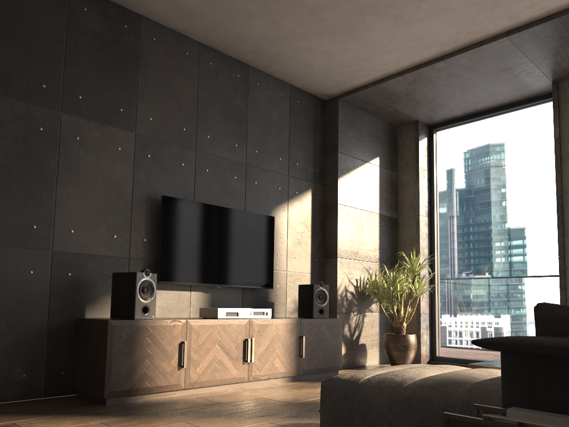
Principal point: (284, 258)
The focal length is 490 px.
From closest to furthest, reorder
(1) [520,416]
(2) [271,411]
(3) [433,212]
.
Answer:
1. (1) [520,416]
2. (2) [271,411]
3. (3) [433,212]

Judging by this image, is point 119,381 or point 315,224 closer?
point 119,381

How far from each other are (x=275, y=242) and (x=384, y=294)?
1460mm

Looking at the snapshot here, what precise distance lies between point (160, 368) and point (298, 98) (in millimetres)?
3342

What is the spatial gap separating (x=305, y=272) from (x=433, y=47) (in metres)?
2.51

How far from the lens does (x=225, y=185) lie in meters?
4.60

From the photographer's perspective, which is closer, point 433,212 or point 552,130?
point 552,130

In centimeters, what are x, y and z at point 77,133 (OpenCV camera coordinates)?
(-154, -93, 365)

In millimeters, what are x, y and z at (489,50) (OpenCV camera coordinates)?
(1859, -1889, 4455)

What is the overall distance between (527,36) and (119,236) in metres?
3.82

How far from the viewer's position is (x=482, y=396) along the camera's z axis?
1797mm

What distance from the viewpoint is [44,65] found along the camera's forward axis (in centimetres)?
351

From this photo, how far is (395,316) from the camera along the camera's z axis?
543 centimetres

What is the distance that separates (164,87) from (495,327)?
4297 mm

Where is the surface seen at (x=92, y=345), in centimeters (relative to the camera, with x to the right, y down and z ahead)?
(-131, 59, 334)

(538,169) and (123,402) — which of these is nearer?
(123,402)

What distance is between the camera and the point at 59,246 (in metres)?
3.51

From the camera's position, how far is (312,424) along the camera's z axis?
109 inches

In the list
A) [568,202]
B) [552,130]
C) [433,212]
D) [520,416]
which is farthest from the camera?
[433,212]

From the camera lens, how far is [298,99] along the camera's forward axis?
537 cm

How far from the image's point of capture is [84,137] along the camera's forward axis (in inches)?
145

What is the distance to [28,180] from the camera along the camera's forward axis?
3396mm

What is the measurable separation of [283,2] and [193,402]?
312 cm
